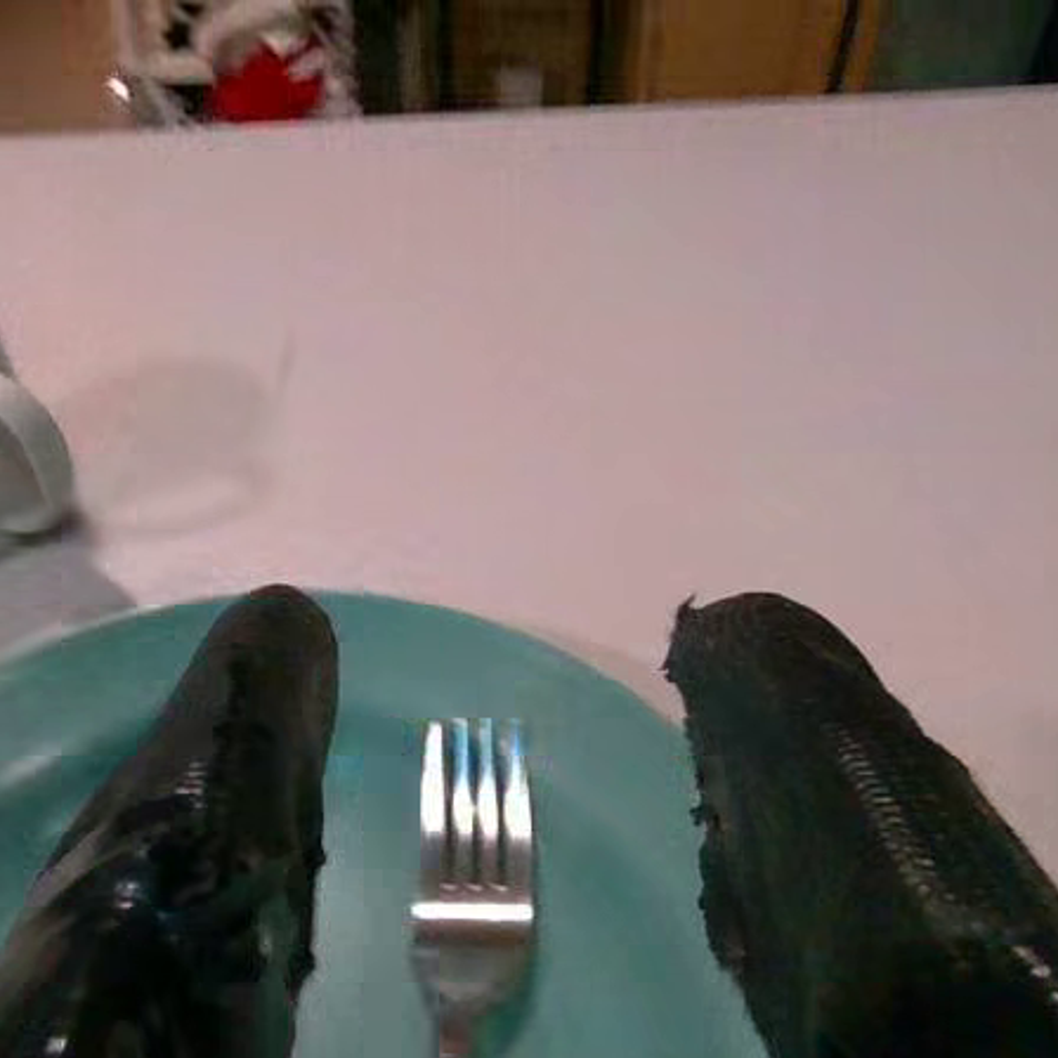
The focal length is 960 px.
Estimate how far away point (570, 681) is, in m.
0.22
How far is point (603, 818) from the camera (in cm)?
20.3
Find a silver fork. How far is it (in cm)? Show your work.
Position in the image: (473, 910)
Endpoints: (414, 925), (532, 925)
Size in the image = 532 − 414 = 118 px
Actual size ≈ 2.4 cm
Distance from the camera = focal length × actual size ÷ size in the image = 960 × 2.4 ÷ 118 = 19.5 cm
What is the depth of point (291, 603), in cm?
9.6
